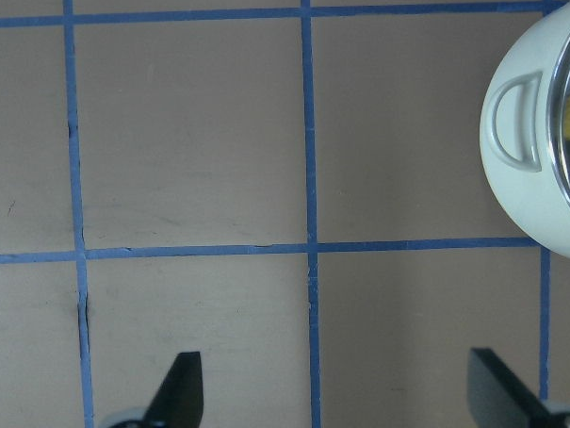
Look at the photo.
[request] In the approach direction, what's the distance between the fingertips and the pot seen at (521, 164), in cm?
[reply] 17
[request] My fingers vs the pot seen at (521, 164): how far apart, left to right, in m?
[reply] 0.15 right
